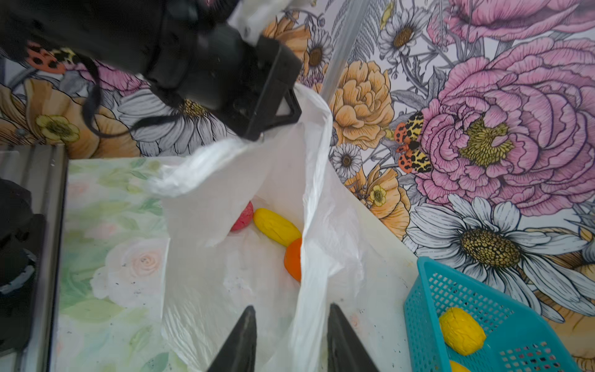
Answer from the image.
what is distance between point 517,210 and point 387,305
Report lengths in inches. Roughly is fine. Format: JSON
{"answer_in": 13}

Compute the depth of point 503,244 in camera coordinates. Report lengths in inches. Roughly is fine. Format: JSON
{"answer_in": 18}

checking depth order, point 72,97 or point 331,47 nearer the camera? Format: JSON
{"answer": "point 72,97"}

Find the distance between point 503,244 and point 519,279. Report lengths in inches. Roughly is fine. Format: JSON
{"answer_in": 3}

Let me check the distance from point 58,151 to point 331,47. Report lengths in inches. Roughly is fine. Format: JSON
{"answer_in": 30}

